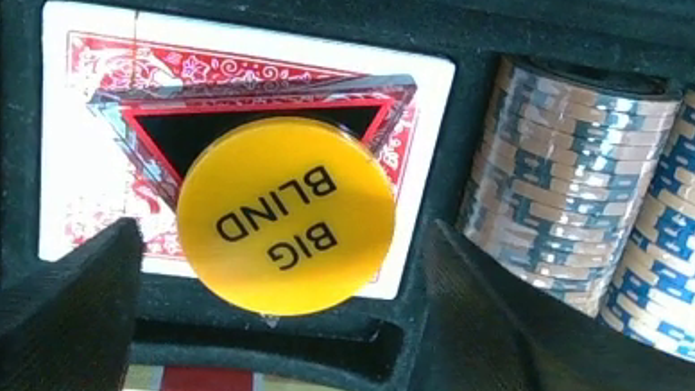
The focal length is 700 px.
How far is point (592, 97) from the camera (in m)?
0.14
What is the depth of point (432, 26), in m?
0.14
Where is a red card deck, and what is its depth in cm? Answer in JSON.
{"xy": [85, 139], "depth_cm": 16.0}
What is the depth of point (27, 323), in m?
0.09
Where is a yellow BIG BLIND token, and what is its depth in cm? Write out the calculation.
Location: (287, 214)
Edges: (176, 217), (394, 217)
Size in pixels = 394 - 176 = 218 px
Actual size: about 4.8 cm
Depth = focal length * actual size / size in pixels = 700 * 4.8 / 218 = 15.4 cm
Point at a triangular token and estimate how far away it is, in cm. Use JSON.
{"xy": [156, 117], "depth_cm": 15.2}
